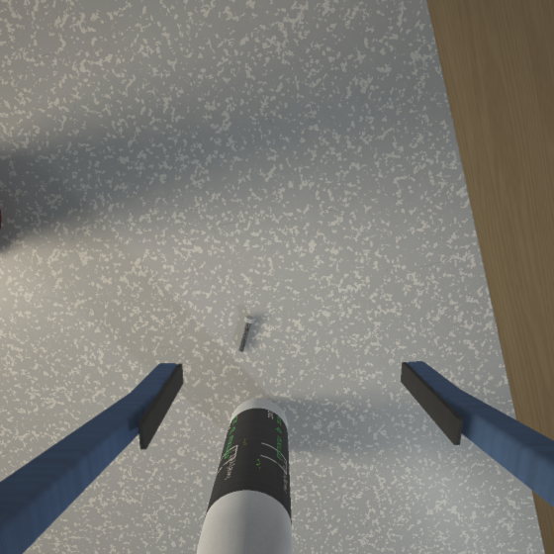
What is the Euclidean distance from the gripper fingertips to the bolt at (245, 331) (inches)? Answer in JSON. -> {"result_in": 5.0}
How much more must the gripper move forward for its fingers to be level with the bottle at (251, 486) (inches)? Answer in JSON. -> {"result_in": 1.2}
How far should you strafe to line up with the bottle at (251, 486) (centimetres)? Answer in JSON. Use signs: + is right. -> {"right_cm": -2.2}
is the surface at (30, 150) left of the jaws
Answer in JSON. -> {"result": true}
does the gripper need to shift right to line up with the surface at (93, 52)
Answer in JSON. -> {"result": false}
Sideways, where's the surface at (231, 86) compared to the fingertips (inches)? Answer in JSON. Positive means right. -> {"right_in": -1.6}
